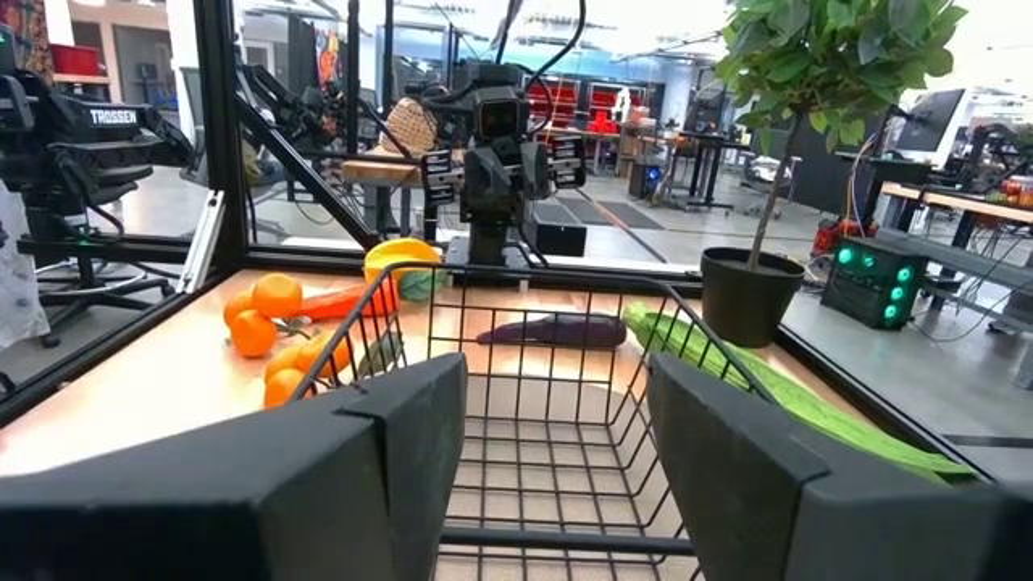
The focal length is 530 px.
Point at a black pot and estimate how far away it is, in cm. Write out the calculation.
Position in the image: (748, 297)
Edges: (704, 285), (784, 308)
Size in pixels = √((784 - 704)² + (308 - 285)²) = 83 px
Actual size ≈ 9.7 cm
Distance = focal length · actual size / size in pixels = 530 · 9.7 / 83 = 61.9 cm
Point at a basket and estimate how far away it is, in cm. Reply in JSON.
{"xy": [560, 507], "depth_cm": 34.6}
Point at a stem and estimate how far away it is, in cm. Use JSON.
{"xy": [798, 118], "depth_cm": 60.2}
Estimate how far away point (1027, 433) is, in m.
2.26
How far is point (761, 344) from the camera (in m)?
0.65
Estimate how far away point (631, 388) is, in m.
0.50
